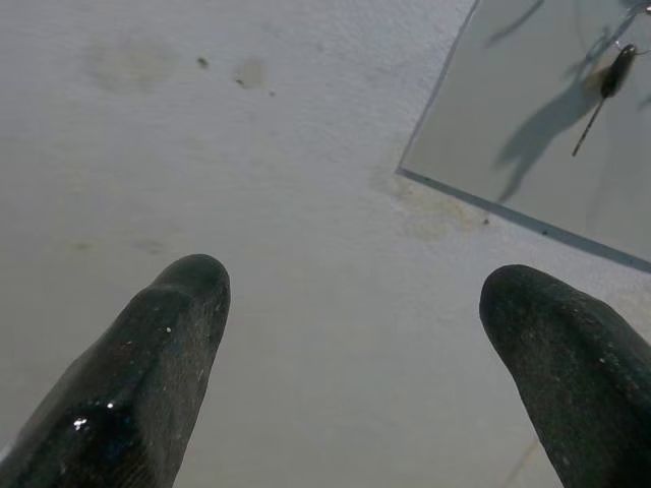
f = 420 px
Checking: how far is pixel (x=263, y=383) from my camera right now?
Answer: 45.5cm
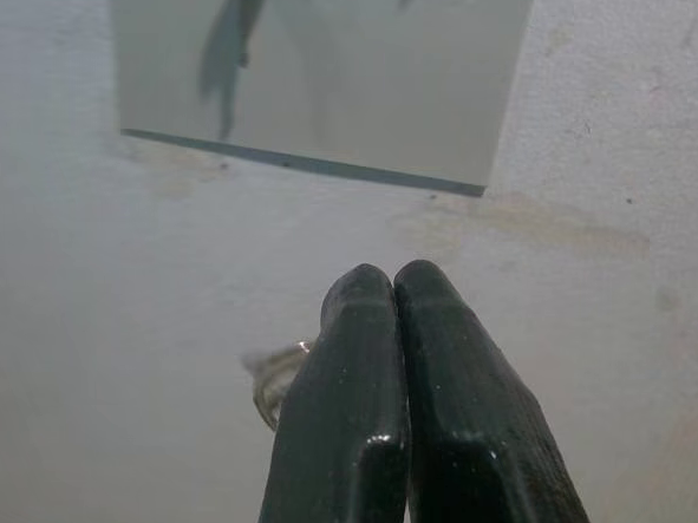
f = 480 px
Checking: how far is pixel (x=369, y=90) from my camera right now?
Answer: 34.7cm
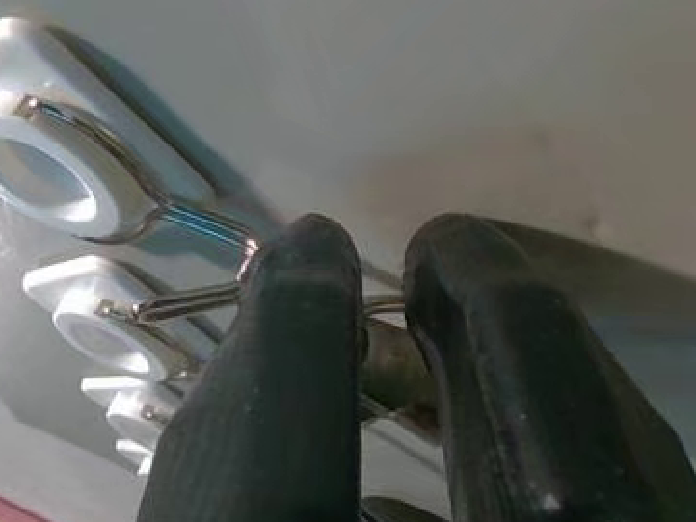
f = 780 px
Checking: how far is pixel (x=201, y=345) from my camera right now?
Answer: 18.5cm
